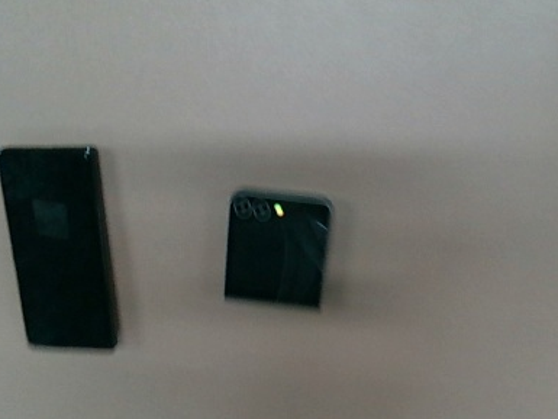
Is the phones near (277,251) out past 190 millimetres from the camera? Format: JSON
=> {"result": true}
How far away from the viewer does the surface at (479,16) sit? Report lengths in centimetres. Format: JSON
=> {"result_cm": 35.2}
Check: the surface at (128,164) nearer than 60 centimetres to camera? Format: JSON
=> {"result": true}
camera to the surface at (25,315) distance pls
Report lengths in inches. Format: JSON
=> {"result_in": 17.1}
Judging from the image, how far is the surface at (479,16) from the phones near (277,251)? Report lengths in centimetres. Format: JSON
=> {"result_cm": 19.9}
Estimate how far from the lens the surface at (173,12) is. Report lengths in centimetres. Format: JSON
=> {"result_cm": 37.1}
